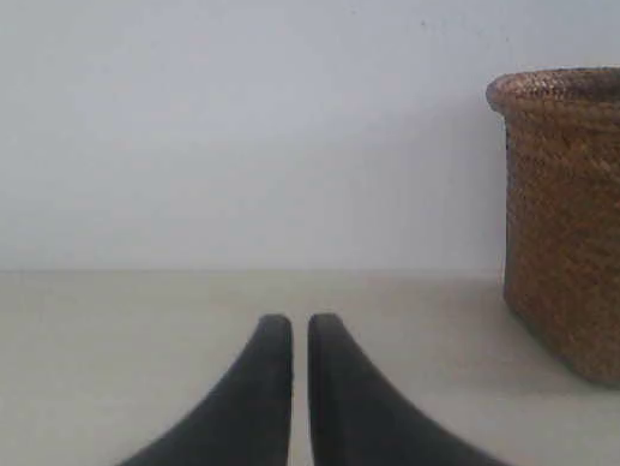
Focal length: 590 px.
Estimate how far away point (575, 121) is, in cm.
42.4
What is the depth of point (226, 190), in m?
0.670
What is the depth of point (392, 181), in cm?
66.5
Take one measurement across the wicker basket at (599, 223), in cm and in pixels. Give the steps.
True size ≈ 30.4 cm
Edge pixels: (587, 69), (587, 380)
Size in the image = 380 - 69 = 311 px
